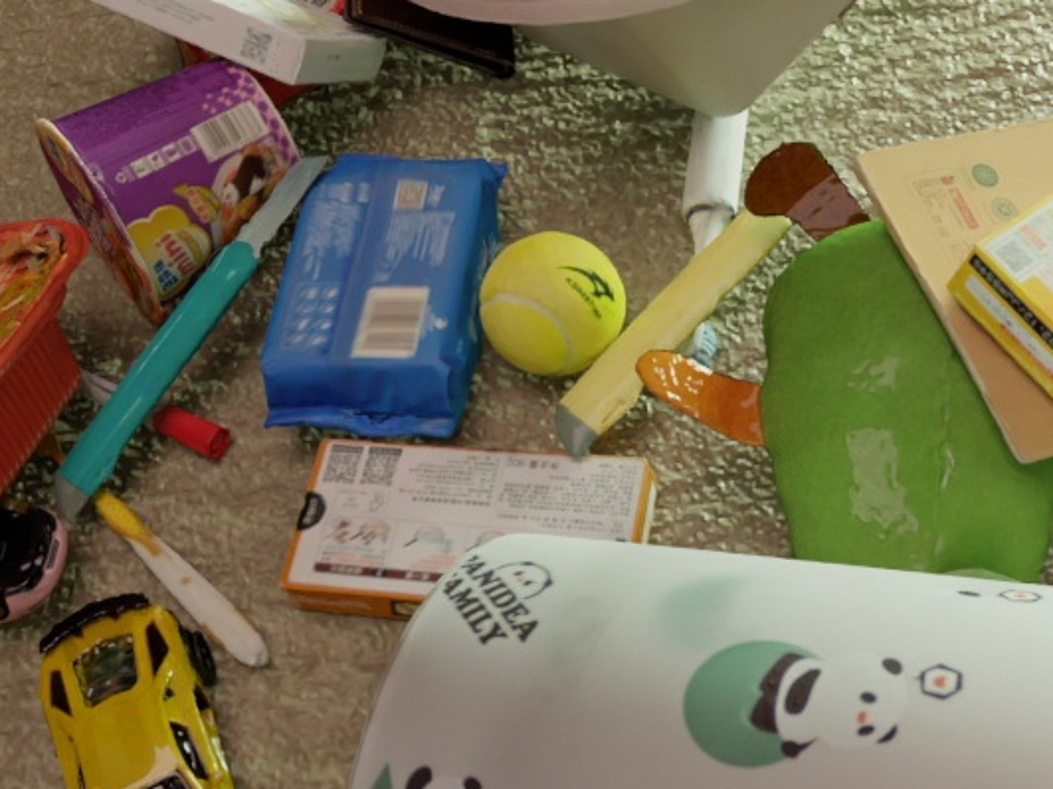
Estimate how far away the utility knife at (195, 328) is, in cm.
84.5
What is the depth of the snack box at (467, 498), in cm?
78.3
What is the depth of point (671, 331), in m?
0.794
